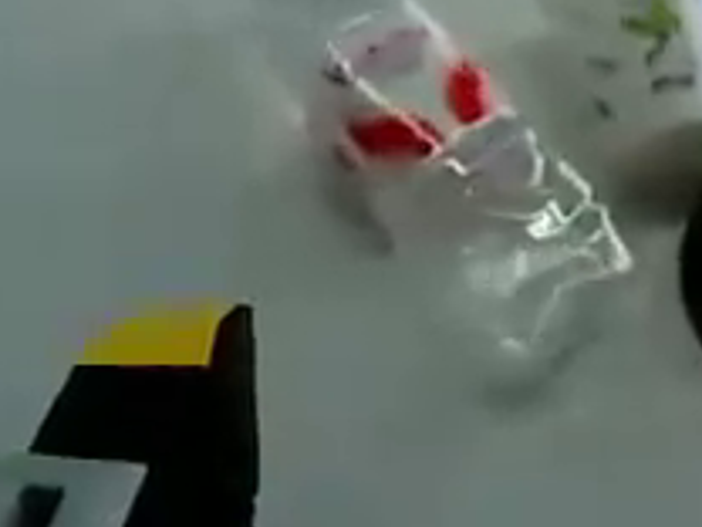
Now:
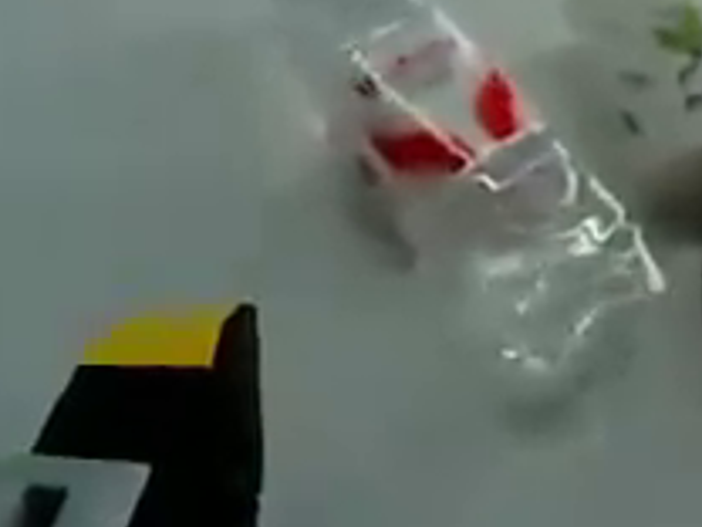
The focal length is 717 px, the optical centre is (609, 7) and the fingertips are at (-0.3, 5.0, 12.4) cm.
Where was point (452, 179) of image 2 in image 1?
[421, 163]
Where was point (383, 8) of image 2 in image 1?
[355, 0]
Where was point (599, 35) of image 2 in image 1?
[569, 23]
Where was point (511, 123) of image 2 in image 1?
[479, 108]
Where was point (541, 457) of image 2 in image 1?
[518, 437]
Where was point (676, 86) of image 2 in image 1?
[643, 69]
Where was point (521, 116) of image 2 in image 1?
[489, 101]
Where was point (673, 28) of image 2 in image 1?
[640, 15]
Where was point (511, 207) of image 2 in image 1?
[480, 191]
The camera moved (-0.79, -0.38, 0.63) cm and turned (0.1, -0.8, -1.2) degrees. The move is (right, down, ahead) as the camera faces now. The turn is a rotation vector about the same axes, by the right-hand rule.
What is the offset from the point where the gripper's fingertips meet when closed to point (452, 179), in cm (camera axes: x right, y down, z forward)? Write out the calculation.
In image 1: (421, 163)
Lens distortion: too large to triangulate
Depth ≈ 19.1 cm
Right of the camera ≈ -4.3 cm
Down from the camera ≈ 4.8 cm
From the fingertips = (right, down, depth) - fingertips = (-4.3, 4.8, 19.1) - (-0.3, 5.0, 12.4) = (-4.0, -0.2, 6.7) cm
Is that point where the fingertips would close? no
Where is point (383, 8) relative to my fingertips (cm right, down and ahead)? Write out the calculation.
In image 1: (355, 0)
Lens distortion: too large to triangulate
Depth ≈ 24.2 cm
Right of the camera ≈ -7.9 cm
Down from the camera ≈ 0.0 cm
From the fingertips = (right, down, depth) - fingertips = (-7.9, 0.0, 24.2) - (-0.3, 5.0, 12.4) = (-7.6, -5.0, 11.8) cm
Is that point where the fingertips would close? no
